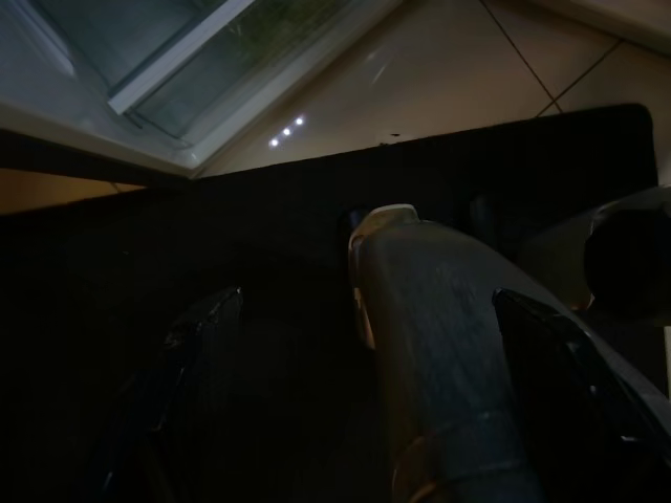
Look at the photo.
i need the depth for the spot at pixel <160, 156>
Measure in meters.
0.482 m
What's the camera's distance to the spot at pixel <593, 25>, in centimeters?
64.5 cm
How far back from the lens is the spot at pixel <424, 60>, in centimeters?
62.0 cm
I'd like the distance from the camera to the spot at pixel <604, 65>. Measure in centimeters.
65.1 cm
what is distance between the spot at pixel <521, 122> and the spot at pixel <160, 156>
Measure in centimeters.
53.4 cm
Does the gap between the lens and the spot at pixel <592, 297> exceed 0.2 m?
Yes
